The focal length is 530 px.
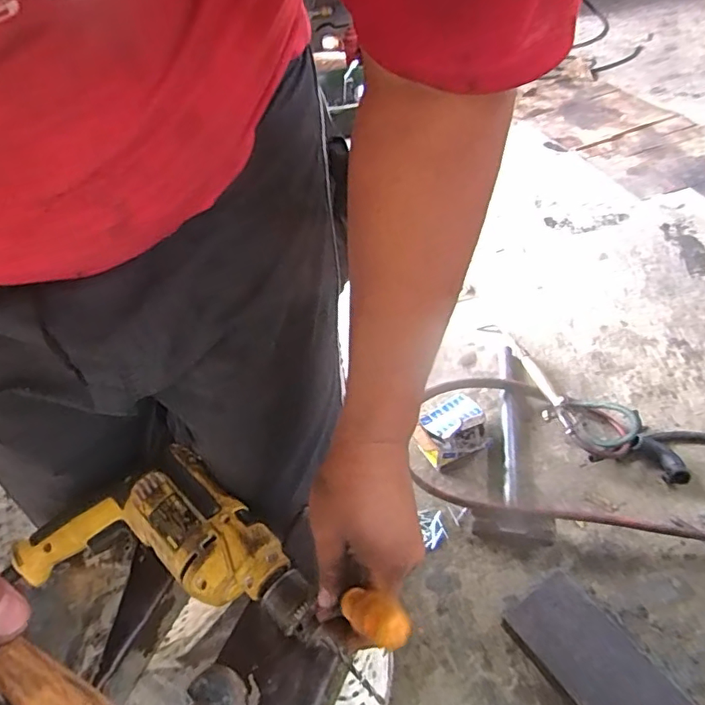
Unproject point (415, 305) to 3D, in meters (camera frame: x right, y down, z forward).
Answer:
(0.040, -0.029, 0.335)

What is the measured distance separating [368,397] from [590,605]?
73.9 cm

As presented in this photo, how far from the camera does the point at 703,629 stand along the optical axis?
0.871m

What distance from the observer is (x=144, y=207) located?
12.34 inches

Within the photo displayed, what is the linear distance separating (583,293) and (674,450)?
478 mm

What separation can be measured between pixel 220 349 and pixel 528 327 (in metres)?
1.077

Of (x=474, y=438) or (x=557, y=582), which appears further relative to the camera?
(x=474, y=438)

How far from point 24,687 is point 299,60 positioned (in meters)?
0.397

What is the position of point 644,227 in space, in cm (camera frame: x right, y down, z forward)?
(84.2, -35.9, 154.1)

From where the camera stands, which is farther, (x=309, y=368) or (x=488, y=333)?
(x=488, y=333)

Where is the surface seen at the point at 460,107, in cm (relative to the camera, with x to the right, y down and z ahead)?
(5.8, -13.2, 28.8)

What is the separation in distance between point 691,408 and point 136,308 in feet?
3.901

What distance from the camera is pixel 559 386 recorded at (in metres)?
1.206

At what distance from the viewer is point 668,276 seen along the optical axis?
1.419 metres

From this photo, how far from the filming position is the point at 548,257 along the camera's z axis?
1515 millimetres

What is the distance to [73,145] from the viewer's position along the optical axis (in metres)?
0.250

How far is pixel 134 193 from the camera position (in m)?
0.296

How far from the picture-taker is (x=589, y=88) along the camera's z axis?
2027 mm

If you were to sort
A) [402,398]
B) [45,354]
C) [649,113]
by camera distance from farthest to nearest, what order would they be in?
1. [649,113]
2. [45,354]
3. [402,398]

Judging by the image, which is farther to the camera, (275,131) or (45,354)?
(45,354)

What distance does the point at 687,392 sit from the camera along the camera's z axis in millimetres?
1182

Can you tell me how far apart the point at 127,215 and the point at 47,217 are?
0.044 meters

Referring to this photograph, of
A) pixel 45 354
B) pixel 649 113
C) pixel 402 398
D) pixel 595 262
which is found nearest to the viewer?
pixel 402 398
